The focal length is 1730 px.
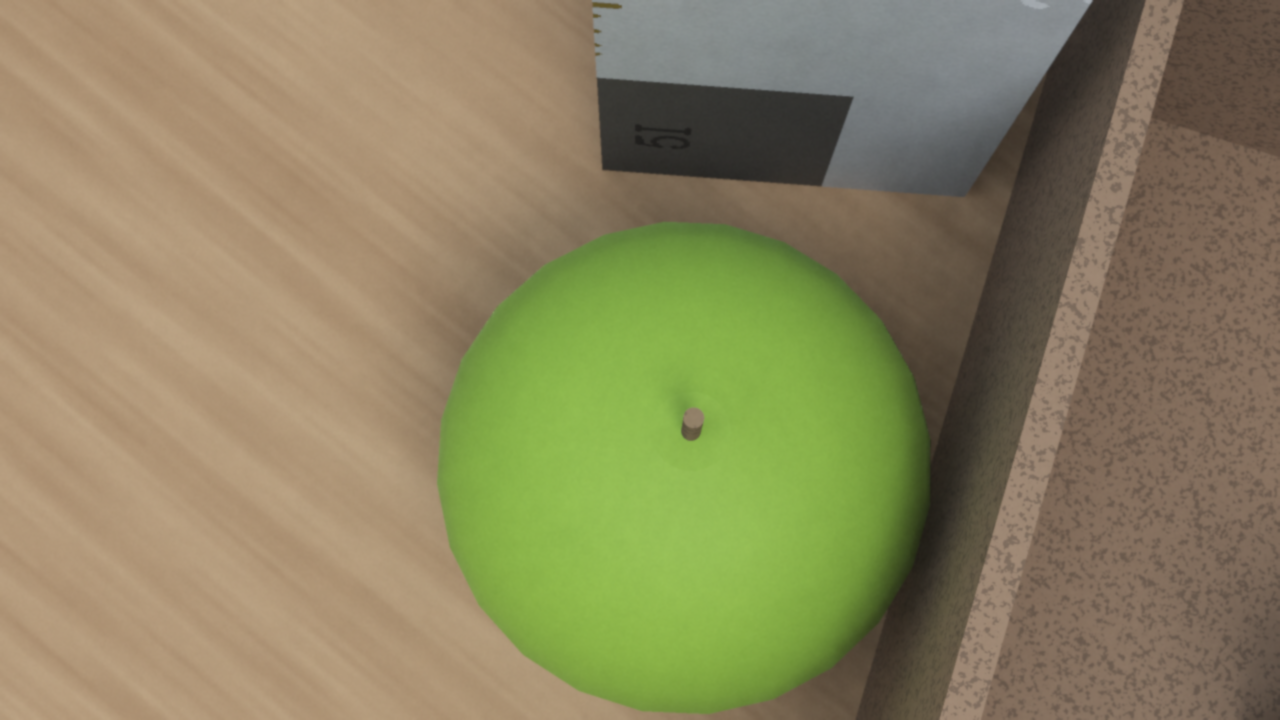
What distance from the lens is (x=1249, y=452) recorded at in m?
0.276

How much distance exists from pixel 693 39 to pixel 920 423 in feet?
0.196

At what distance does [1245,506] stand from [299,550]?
150 mm

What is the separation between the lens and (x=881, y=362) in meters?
0.228

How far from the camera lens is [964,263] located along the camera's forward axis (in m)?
0.285

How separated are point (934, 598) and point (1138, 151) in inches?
2.52

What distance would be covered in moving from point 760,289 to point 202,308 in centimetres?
10.5

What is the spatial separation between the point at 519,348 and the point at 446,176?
0.230 ft

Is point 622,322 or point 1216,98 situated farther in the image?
point 1216,98

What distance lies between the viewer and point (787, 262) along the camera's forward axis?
0.759 feet

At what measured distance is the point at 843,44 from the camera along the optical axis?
226 mm

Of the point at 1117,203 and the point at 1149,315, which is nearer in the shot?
the point at 1117,203

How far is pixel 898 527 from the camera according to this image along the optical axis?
0.227 metres

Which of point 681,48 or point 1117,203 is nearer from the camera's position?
point 1117,203

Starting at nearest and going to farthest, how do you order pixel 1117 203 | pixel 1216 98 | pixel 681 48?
pixel 1117 203 < pixel 681 48 < pixel 1216 98

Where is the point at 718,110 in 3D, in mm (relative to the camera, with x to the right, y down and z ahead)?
(12, -37, 254)

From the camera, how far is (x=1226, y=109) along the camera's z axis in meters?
0.275

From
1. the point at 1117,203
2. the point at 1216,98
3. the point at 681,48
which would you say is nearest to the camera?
the point at 1117,203

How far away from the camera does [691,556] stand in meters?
0.214

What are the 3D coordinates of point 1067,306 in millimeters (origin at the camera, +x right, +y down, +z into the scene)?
(51, -6, 207)

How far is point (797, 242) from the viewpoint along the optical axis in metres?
0.286

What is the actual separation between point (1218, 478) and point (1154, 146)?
0.183 ft

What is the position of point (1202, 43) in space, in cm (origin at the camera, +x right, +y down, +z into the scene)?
(8.3, -4.7, 25.6)
